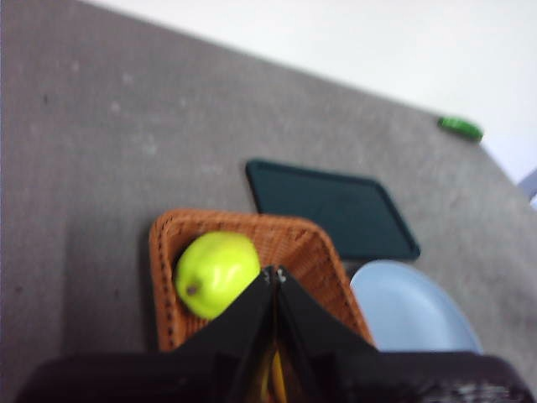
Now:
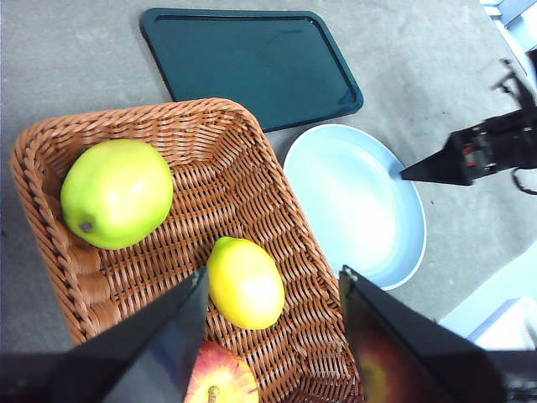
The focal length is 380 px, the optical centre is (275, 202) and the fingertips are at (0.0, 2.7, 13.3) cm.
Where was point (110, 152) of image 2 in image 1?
[221, 237]
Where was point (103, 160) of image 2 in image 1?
[216, 241]
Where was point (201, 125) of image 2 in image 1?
[284, 239]
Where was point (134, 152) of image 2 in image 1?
[238, 240]
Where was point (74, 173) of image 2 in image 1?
[192, 247]
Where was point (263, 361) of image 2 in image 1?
out of view
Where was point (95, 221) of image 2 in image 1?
[200, 286]
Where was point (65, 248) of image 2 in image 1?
[174, 302]
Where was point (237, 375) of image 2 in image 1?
out of view
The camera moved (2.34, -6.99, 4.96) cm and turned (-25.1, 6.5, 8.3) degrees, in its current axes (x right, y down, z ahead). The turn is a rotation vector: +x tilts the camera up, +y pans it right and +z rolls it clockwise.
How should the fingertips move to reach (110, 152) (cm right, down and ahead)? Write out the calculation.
Same point in image 1: (221, 237)
Lens distortion: small
Corrected for the turn = (221, 237) rotated by (25.1, -6.5, -8.3) degrees = (165, 76)
Disparity in y = 76 - 152 = -76 px
Pixels from centre = 76 - 202 = -126 px
Depth = (focal length · move down - pixels from centre · move ahead) / disparity = (380 · (-6.99) - (-126) · 4.96) / (-76) = (-2656.2 - (-624.96)) / (-76) = -2031.24 / (-76) = 26.7 cm
Right of the camera = (x - centre x) · depth / focal length = (110 - 275) · 26.7 / 380 = -11.6 cm
Down from the camera = (y - centre y) · depth / focal length = (152 - 202) · 26.7 / 380 = -3.5 cm
From the fingertips = (right, down, depth) - fingertips = (-11.6, -3.5, 26.7) - (0.0, 2.7, 13.3) = (-11.6, -6.2, 13.4) cm
Between the fingers? no
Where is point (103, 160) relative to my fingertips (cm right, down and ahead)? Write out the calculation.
Same point in image 1: (216, 241)
Lens distortion: small
Corrected for the turn = (216, 241) rotated by (25.1, -6.5, -8.3) degrees = (160, 81)
Disparity in y = 81 - 160 = -79 px
Pixels from centre = 81 - 202 = -121 px
Depth = (focal length · move down - pixels from centre · move ahead) / disparity = (380 · (-6.99) - (-121) · 4.96) / (-79) = (-2656.2 - (-600.16)) / (-79) = -2056.04 / (-79) = 26.0 cm
Right of the camera = (x - centre x) · depth / focal length = (103 - 275) · 26.0 / 380 = -11.8 cm
Down from the camera = (y - centre y) · depth / focal length = (160 - 202) · 26.0 / 380 = -2.9 cm
From the fingertips = (right, down, depth) - fingertips = (-11.8, -2.9, 26.0) - (0.0, 2.7, 13.3) = (-11.8, -5.6, 12.7) cm
Between the fingers? no
